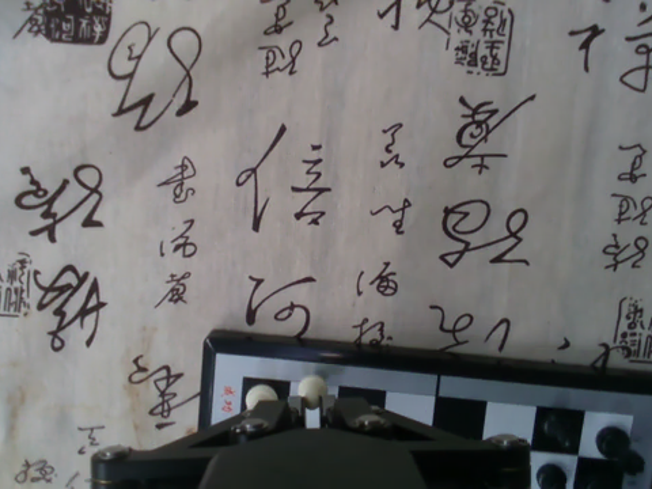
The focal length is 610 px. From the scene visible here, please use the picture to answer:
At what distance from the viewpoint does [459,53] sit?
27.3cm

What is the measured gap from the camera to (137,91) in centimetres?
27.7

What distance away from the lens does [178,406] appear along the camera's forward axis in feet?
0.993

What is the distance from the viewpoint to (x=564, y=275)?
0.943 ft

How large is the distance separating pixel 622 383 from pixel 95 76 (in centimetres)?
27.6

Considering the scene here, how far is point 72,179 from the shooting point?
0.285 metres

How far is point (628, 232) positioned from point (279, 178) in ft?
0.531

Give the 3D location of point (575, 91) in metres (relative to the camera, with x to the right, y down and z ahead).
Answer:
(0.111, -0.068, 0.274)

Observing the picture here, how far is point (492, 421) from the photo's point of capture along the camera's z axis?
0.935 feet

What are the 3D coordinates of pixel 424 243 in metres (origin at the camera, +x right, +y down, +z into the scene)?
(0.046, 0.000, 0.287)

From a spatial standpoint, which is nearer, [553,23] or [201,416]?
[553,23]

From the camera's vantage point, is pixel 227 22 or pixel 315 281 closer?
pixel 227 22

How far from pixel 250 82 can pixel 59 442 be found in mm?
201

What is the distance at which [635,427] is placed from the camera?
28.4cm

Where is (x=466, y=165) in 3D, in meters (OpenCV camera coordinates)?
(0.064, -0.036, 0.281)

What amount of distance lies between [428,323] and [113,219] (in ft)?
0.515

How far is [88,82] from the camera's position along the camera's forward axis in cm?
27.7

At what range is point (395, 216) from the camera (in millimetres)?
286

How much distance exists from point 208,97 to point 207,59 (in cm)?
1.6

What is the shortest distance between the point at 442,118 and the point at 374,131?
0.031 m
